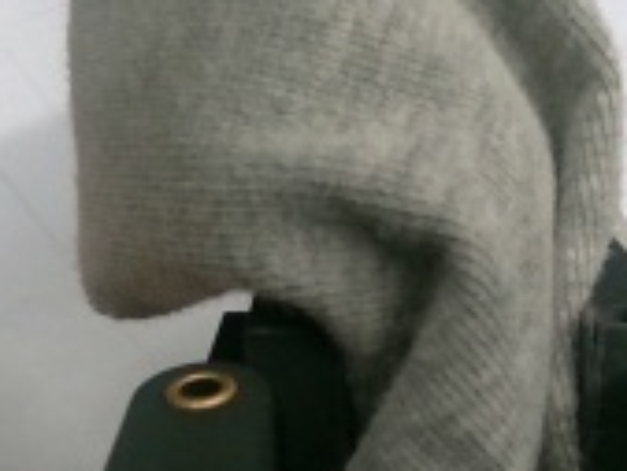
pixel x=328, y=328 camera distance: 8.6 cm
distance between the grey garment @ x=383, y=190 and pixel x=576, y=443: 3.5 cm
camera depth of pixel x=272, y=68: 8.2 cm
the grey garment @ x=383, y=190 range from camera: 8.1 cm
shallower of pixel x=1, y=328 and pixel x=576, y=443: Pixel x=576, y=443
